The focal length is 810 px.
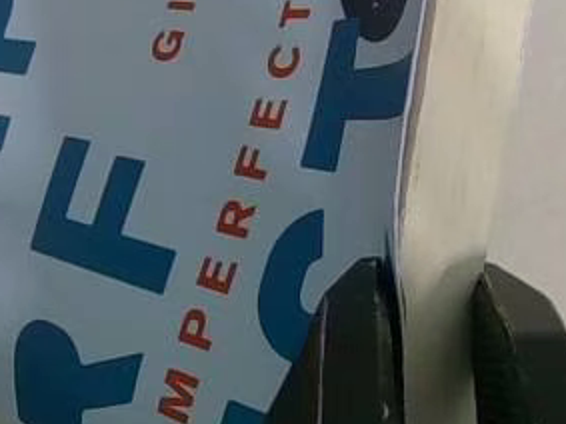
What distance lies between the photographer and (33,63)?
181mm

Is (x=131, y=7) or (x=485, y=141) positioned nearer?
(x=485, y=141)

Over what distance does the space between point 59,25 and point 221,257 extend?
0.239 ft

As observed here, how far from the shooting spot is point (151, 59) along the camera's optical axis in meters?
0.16

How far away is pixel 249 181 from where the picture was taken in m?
0.14

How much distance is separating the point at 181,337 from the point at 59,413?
3.6 centimetres

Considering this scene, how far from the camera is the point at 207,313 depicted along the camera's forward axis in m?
0.14

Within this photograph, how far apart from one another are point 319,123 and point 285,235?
1.9cm

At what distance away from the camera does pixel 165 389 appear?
142mm

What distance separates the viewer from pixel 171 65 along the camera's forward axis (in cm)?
16.0

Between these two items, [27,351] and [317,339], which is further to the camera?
[27,351]

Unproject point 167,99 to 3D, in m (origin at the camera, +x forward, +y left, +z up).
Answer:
(0.158, 0.022, 0.022)

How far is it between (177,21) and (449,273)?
0.09 meters

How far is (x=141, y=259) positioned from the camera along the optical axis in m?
0.15

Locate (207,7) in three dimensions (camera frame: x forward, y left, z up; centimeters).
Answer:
(15.8, 1.5, 4.0)

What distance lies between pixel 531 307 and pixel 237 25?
87 mm

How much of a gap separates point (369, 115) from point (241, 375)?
4.7 cm

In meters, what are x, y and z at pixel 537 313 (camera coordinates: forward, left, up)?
(0.086, -0.027, -0.011)

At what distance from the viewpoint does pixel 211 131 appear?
149 mm

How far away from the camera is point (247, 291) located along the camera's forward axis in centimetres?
13.5
